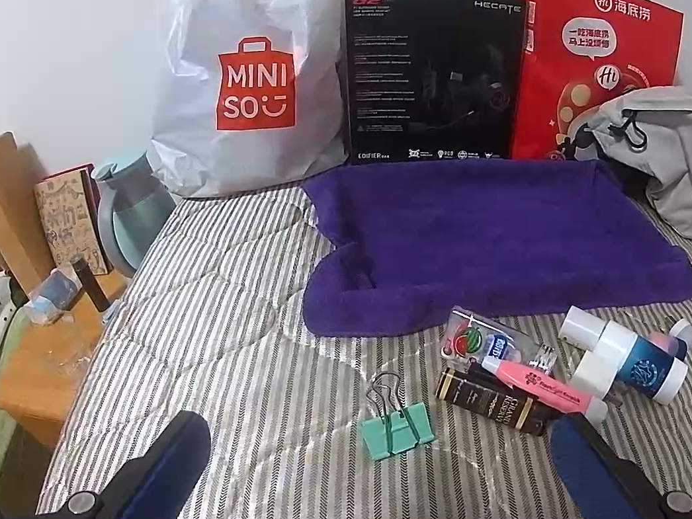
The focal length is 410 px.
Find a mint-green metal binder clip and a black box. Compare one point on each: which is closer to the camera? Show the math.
Mint-green metal binder clip: at (400, 426), depth ≈ 24.0 cm
Black box: at (433, 59), depth ≈ 40.9 cm
Compare the depths: 24.0 < 40.9
Closer to the camera: mint-green metal binder clip
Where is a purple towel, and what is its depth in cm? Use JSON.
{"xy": [495, 238], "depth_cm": 38.7}
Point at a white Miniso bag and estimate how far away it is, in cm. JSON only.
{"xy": [249, 110], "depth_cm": 37.9}
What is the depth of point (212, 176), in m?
0.43
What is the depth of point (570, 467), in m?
0.09
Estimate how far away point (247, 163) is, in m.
0.43
